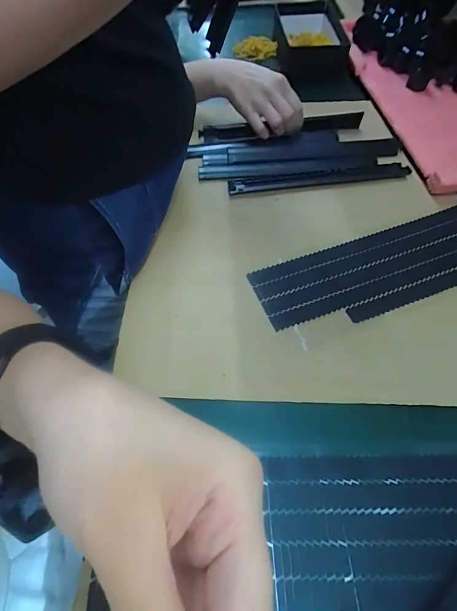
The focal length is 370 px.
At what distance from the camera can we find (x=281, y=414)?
0.316 metres

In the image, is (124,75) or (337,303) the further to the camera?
(337,303)

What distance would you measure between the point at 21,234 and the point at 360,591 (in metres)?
0.410

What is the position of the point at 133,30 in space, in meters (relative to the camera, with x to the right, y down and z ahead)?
(-0.076, -0.220, 0.290)

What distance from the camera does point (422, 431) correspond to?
1.018 feet

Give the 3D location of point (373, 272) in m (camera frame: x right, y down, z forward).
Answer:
(0.156, -0.036, 0.405)

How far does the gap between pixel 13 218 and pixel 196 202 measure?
218 millimetres

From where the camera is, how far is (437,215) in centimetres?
45.3

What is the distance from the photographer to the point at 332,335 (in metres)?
0.361

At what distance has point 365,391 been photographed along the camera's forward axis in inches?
12.84

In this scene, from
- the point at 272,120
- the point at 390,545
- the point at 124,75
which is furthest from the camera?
the point at 272,120

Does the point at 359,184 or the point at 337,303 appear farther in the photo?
the point at 359,184

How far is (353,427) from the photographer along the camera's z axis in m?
0.310

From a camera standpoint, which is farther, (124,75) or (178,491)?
(124,75)

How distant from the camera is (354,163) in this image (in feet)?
1.631

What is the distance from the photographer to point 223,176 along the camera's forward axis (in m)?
0.500

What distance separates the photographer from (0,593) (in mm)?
220

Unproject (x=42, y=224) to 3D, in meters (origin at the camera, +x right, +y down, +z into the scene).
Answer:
(-0.179, -0.078, 0.341)

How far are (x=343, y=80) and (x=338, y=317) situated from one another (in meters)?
0.524

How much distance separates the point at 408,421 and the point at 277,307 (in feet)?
0.498

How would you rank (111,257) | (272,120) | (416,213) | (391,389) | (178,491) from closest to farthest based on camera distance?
(178,491), (391,389), (111,257), (416,213), (272,120)

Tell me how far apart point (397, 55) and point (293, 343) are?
0.573 meters

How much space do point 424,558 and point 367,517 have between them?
0.133ft
